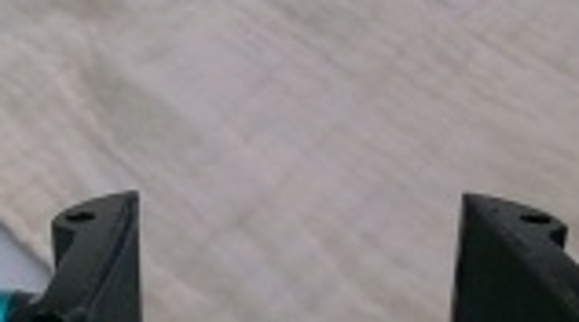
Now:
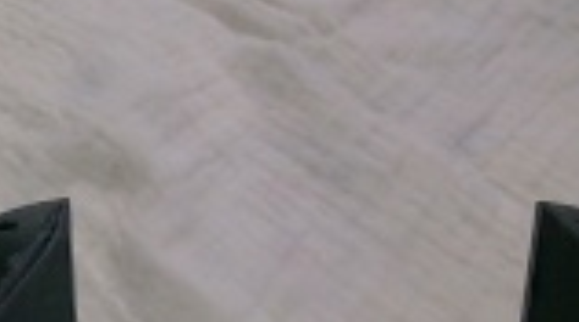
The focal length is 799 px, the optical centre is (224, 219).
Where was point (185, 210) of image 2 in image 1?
[159, 42]
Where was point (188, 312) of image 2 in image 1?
[157, 128]
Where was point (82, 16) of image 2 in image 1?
out of view
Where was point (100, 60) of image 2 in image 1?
out of view
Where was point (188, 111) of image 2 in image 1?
out of view
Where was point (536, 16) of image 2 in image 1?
out of view
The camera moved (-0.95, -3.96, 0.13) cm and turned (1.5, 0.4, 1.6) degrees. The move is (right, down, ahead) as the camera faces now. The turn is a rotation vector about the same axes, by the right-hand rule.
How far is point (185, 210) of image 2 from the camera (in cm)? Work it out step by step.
Same point in image 1: (159, 42)
Lens distortion: small
Corrected for the turn = (159, 42) rotated by (-1.5, -0.4, -1.6) degrees = (149, 66)
Shift in y = 66 - 210 = -144 px
Pixels from centre = 66 - 219 = -153 px
Depth = (focal length * move down - pixels from centre * move ahead) / shift = (799 * (-3.96) - (-153) * 0.13) / (-144) = (-3164.04 - (-19.89)) / (-144) = -3144.15 / (-144) = 21.8 cm
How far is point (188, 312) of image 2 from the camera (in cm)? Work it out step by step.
Same point in image 1: (157, 128)
Lens distortion: small
Corrected for the turn = (157, 128) rotated by (-1.5, -0.4, -1.6) degrees = (149, 151)
Shift in y = 151 - 312 = -161 px
Pixels from centre = 151 - 219 = -68 px
Depth = (focal length * move down - pixels from centre * move ahead) / shift = (799 * (-3.96) - (-68) * 0.13) / (-161) = (-3164.04 - (-8.84)) / (-161) = -3155.2 / (-161) = 19.6 cm
